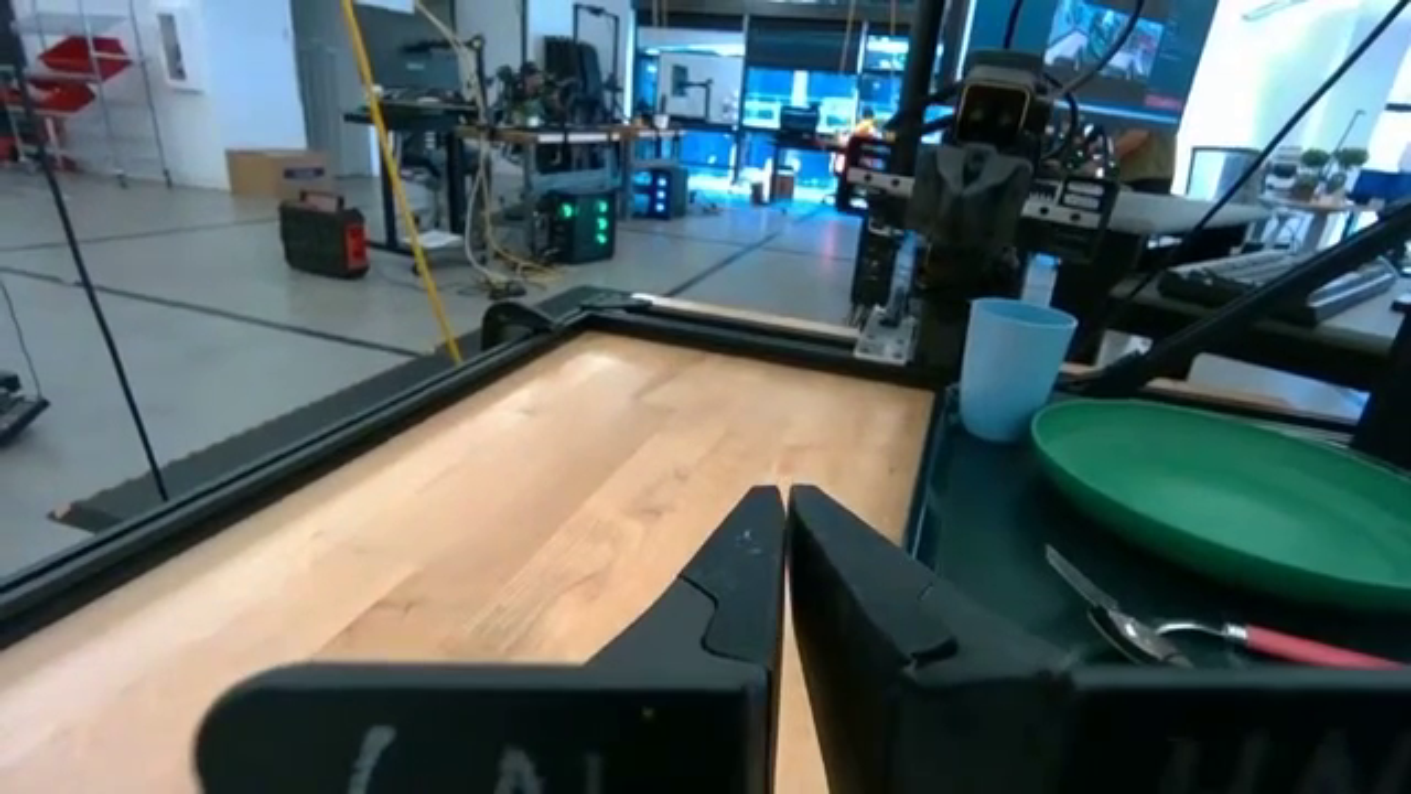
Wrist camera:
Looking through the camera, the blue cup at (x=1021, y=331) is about 54.3 centimetres away.
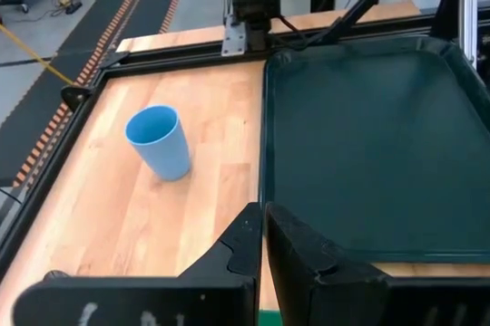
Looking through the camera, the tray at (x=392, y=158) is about 42.8 centimetres away.
